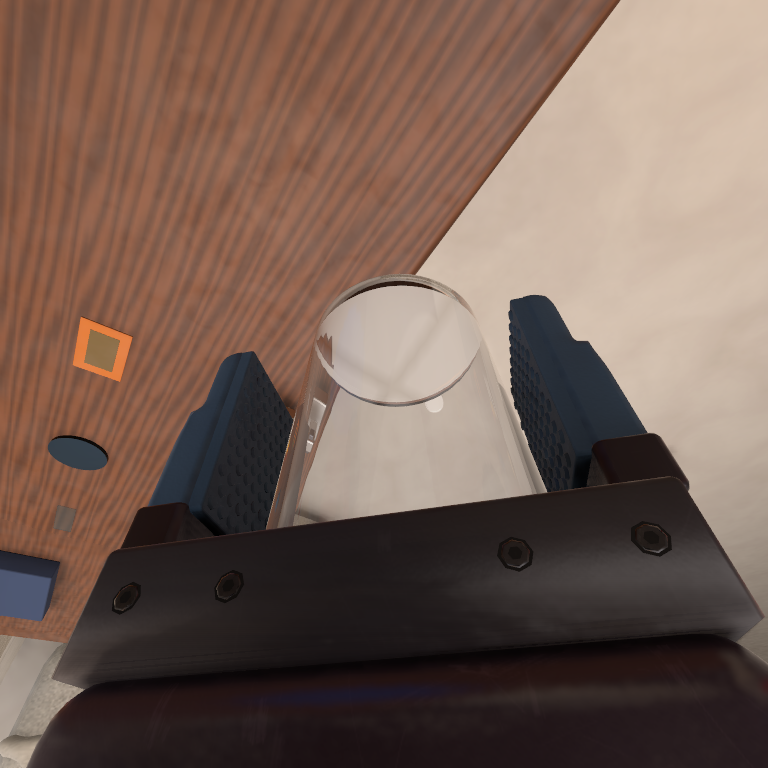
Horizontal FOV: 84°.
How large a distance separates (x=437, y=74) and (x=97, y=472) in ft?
2.26

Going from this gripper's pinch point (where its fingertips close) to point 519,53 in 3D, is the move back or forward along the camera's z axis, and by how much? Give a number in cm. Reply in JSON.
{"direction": "forward", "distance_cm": 17.3}

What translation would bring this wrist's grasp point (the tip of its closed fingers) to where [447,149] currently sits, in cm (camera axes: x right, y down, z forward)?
(5.0, -19.0, 21.6)

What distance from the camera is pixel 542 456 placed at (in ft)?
0.35

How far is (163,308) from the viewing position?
44.7 cm

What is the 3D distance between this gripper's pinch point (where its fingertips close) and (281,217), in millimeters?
307

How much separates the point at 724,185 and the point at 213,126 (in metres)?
1.36

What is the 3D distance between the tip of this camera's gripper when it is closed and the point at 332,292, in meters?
0.32

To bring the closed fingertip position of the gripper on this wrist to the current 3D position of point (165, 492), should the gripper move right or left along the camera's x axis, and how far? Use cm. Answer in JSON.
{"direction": "left", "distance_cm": 4.9}

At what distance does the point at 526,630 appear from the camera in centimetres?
5.2

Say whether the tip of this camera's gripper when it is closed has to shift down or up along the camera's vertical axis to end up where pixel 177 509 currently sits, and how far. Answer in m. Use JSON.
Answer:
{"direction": "down", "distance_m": 0.029}

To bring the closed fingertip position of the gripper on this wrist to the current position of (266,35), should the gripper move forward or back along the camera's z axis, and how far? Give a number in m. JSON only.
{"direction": "forward", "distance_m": 0.164}

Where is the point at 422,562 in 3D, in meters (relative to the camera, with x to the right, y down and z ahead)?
(0.006, 0.026, 0.061)

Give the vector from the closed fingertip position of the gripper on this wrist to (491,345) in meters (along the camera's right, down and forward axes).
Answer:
(0.379, -0.133, 1.361)

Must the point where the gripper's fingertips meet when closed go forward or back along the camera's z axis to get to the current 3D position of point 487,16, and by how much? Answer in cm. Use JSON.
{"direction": "forward", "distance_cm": 15.9}

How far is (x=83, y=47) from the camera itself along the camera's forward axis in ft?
0.98

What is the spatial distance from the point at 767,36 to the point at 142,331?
138.3 centimetres

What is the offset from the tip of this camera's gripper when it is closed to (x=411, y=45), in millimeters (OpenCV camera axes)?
(18, -238, 169)

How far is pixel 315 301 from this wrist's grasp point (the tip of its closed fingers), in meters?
0.33

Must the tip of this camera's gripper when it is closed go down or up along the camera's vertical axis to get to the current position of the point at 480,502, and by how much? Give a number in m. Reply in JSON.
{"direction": "down", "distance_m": 0.022}
